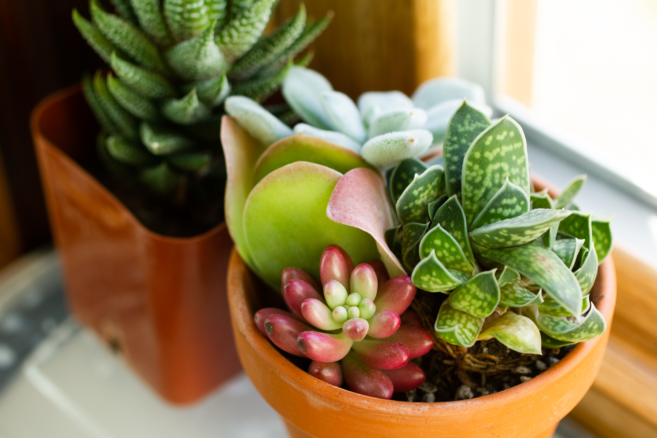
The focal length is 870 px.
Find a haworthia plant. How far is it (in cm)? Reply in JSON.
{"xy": [498, 242], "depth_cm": 22.6}
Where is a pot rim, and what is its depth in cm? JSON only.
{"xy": [396, 405], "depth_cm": 23.0}
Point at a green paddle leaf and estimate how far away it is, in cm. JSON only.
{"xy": [540, 270], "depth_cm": 21.9}
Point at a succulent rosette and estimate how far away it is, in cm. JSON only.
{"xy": [350, 325], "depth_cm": 22.9}
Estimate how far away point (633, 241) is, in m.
0.327
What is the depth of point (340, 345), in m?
0.236
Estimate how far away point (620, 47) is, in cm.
33.0
